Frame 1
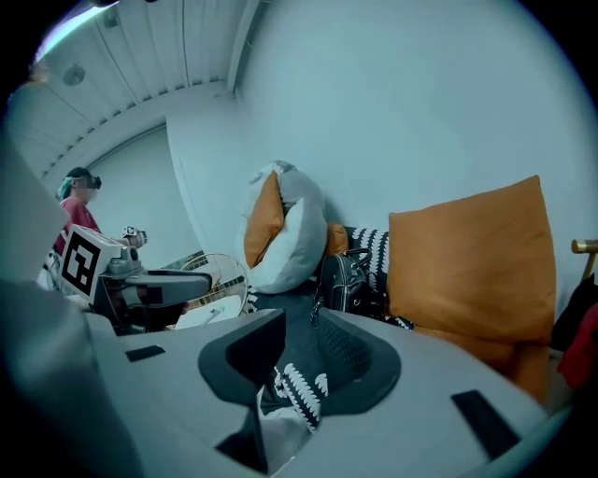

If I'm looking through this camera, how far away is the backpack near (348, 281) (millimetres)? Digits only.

365

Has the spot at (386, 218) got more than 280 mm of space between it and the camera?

yes

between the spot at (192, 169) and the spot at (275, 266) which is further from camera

spot at (192, 169)

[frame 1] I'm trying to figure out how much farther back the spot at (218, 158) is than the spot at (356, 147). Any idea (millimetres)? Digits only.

1008

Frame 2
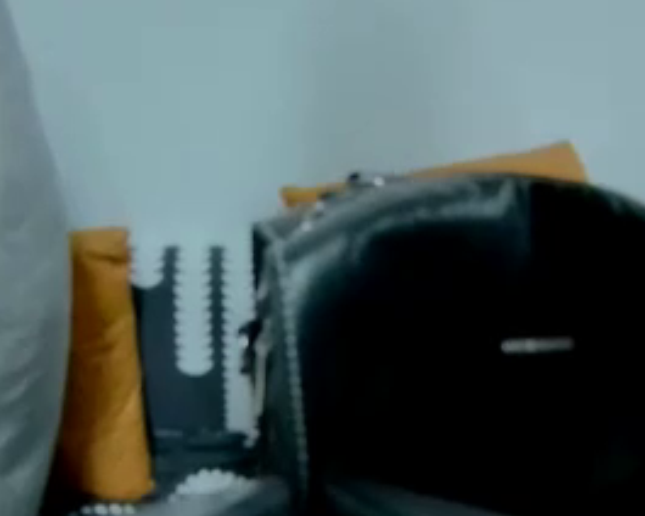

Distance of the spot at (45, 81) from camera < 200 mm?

no

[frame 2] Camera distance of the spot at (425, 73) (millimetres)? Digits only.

518

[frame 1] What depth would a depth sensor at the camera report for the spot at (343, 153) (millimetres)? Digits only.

631

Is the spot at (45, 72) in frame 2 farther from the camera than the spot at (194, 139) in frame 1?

no

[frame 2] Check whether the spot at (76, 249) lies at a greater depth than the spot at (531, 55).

no

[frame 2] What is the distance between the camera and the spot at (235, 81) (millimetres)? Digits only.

464

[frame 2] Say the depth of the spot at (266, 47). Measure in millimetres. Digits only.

460

